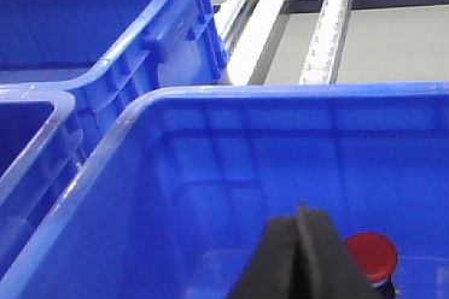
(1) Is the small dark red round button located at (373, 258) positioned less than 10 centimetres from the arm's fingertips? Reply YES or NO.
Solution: NO.
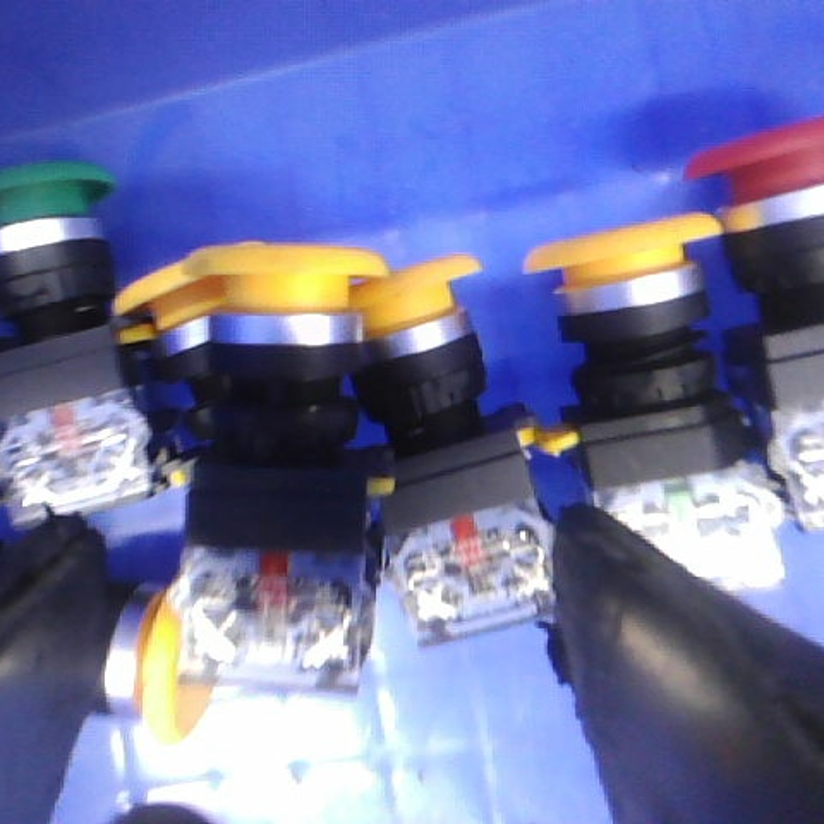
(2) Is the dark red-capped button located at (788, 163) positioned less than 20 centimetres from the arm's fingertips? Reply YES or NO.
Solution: YES.
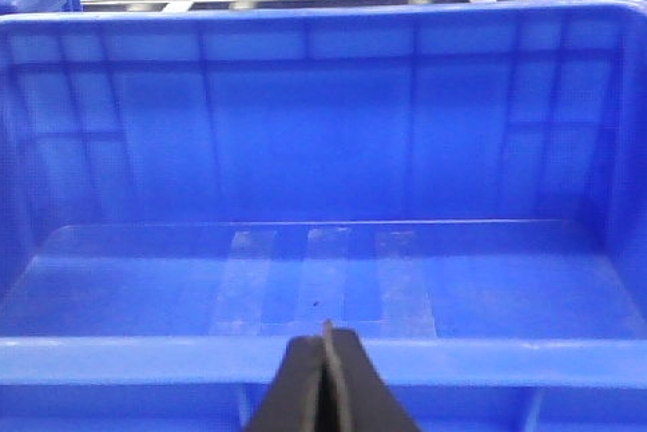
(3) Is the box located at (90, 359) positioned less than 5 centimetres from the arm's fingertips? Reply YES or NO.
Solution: NO.
